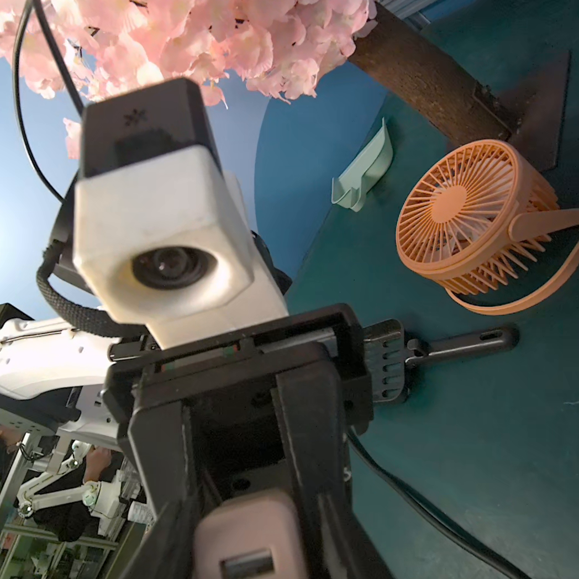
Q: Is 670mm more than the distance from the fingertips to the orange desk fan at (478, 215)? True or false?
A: True.
